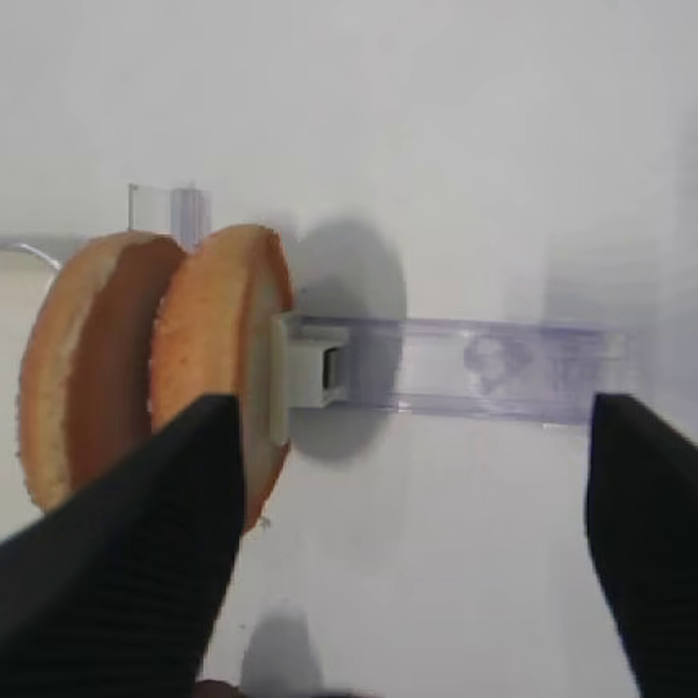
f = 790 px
How far in front of the tool tip does the bun halves @ 160,365 sit along the approach axis, ignoring sideways offset?
(A) 13 centimetres
(B) 8 centimetres
Answer: (B)
Are the gripper and the bun halves @ 160,365 aligned to within 3 centimetres?
(A) No
(B) Yes
Answer: (A)
